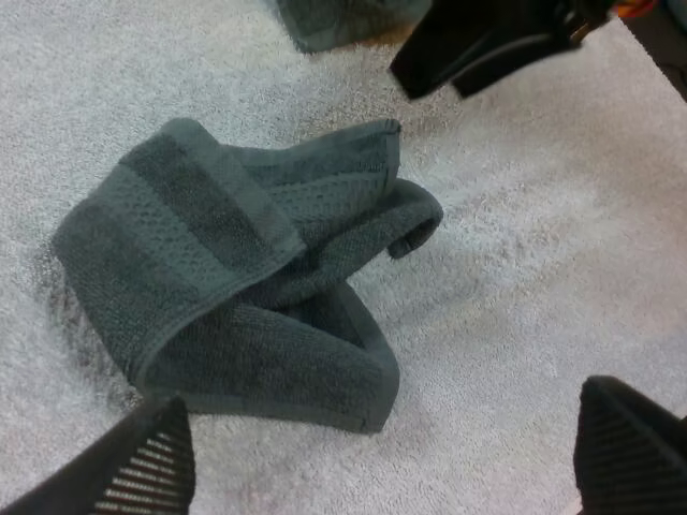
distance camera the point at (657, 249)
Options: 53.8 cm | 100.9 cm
53.8 cm
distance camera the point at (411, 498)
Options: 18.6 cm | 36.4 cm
36.4 cm
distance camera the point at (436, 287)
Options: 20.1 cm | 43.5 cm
43.5 cm
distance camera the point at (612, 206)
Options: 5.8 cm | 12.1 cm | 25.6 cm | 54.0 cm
54.0 cm
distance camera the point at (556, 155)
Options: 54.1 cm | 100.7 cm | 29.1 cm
54.1 cm
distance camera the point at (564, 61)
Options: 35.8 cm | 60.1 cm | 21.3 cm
60.1 cm
